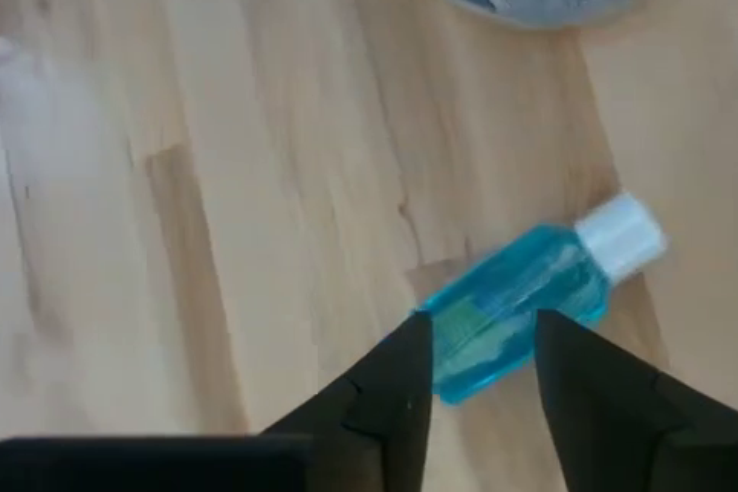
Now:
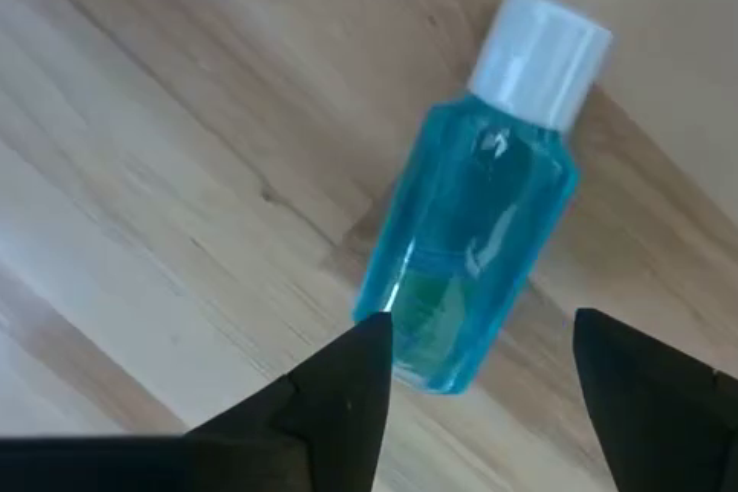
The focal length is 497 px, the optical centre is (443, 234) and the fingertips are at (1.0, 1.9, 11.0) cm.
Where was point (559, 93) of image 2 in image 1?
[620, 261]
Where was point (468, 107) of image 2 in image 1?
[565, 236]
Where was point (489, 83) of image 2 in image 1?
[585, 233]
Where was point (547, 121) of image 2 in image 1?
[606, 270]
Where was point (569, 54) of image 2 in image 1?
[636, 244]
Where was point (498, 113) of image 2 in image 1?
[582, 249]
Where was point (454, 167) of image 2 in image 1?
[535, 262]
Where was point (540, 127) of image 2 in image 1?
[600, 271]
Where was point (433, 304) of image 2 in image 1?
[474, 333]
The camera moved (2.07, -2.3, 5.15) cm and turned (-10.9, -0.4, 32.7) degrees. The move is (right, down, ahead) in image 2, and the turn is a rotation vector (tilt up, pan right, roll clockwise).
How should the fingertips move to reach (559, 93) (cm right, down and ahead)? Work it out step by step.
Match in image 1: (620, 261)
Lens distortion: small
Without the rotation = (620, 261) rotated by (10.9, 0.4, -32.7) degrees = (588, 67)
Shift in x = 588 - 559 = 29 px
Pixels from centre = 588 - 443 = 145 px
Depth = (focal length · move right - pixels from centre · move ahead) / shift = (497 · 2.07 - 145 · 5.15) / 29 = (1028.79 - 746.75) / 29 = 282.04 / 29 = 9.7 cm
Right of the camera = (x - centre x) · depth / focal length = (559 - 443) · 9.7 / 497 = 2.3 cm
Down from the camera = (y - centre y) · depth / focal length = (93 - 234) · 9.7 / 497 = -2.8 cm
Offset = (right, down, depth) - fingertips = (2.3, -2.8, 9.7) - (1.0, 1.9, 11.0) = (1.3, -4.7, -1.3) cm
If I closed now, would that point be between the fingertips? no
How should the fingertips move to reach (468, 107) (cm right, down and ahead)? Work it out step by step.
Match in image 1: (565, 236)
Lens distortion: small
Without the rotation = (565, 236) rotated by (10.9, 0.4, -32.7) degrees = (527, 75)
Shift in x = 527 - 468 = 59 px
Pixels from centre = 527 - 443 = 84 px
Depth = (focal length · move right - pixels from centre · move ahead) / shift = (497 · 2.07 - 84 · 5.15) / 59 = (1028.79 - 432.6) / 59 = 596.19 / 59 = 10.1 cm
Right of the camera = (x - centre x) · depth / focal length = (468 - 443) · 10.1 / 497 = 0.5 cm
Down from the camera = (y - centre y) · depth / focal length = (107 - 234) · 10.1 / 497 = -2.6 cm
Offset = (right, down, depth) - fingertips = (0.5, -2.6, 10.1) - (1.0, 1.9, 11.0) = (-0.5, -4.5, -0.9) cm
If I closed now, would that point be between the fingertips? no
